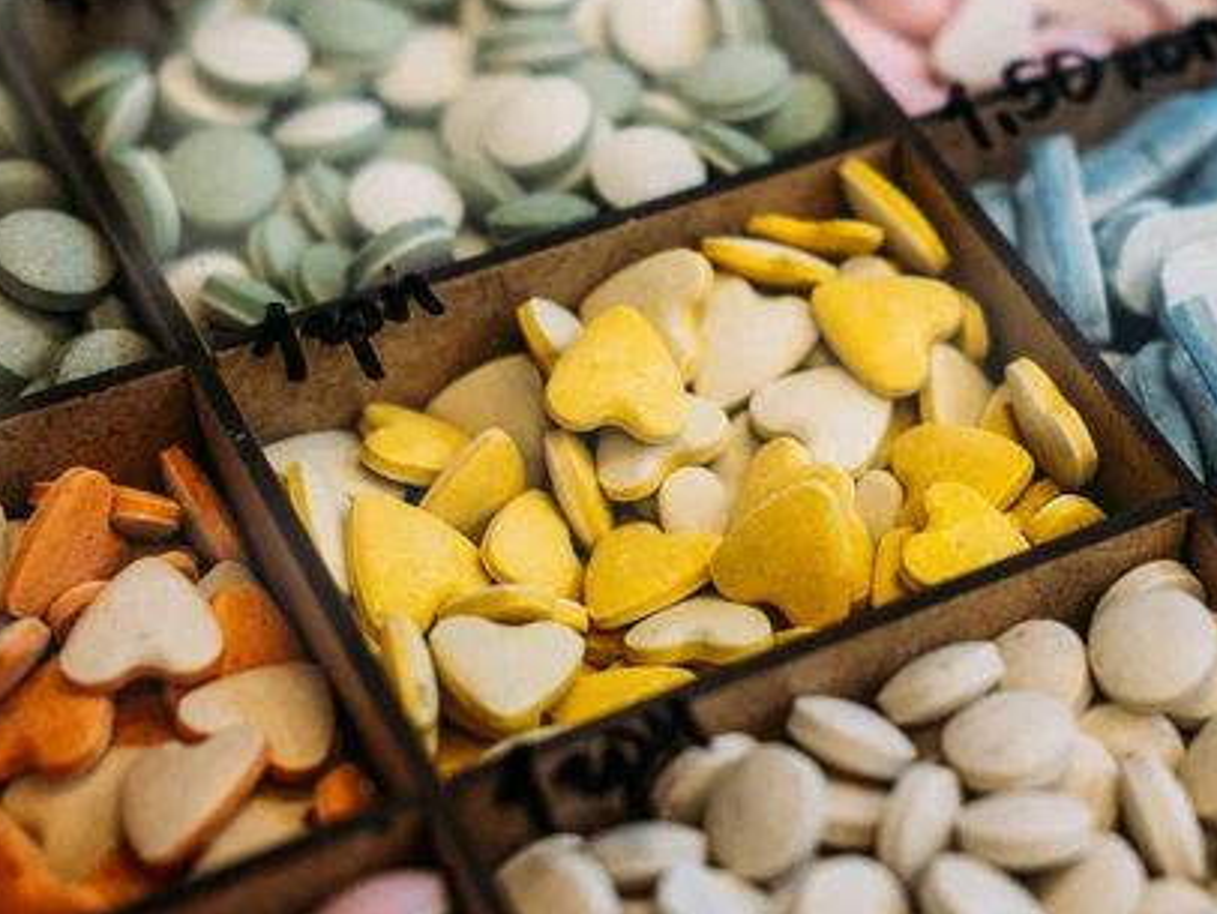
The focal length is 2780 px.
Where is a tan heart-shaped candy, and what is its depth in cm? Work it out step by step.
Position in the image: (145, 633)
Edges: (61, 654), (211, 615)
Size in the image = √((211 − 61)² + (654 − 615)²) = 155 px
Real size ≈ 2.2 cm
Distance from the camera = focal length × real size ÷ size in the image = 2780 × 2.2 ÷ 155 = 39.5 cm
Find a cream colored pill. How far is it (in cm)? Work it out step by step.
Position in the image: (1161, 819)
Edges: (1131, 756), (1191, 879)
Size in the image = √((1191 − 1131)² + (879 − 756)²) = 137 px
Real size ≈ 1.8 cm
Distance from the camera = focal length × real size ÷ size in the image = 2780 × 1.8 ÷ 137 = 36.5 cm
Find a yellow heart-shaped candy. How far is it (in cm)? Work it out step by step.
Position in the image: (888, 328)
Edges: (816, 319), (951, 334)
Size in the image = √((951 − 816)² + (334 − 319)²) = 136 px
Real size ≈ 2.1 cm
Distance from the camera = focal length × real size ÷ size in the image = 2780 × 2.1 ÷ 136 = 42.9 cm
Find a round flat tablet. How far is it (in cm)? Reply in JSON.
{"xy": [49, 259], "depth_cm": 44.0}
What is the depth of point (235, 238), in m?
0.465
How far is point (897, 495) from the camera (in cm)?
42.5
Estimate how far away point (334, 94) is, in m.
0.494
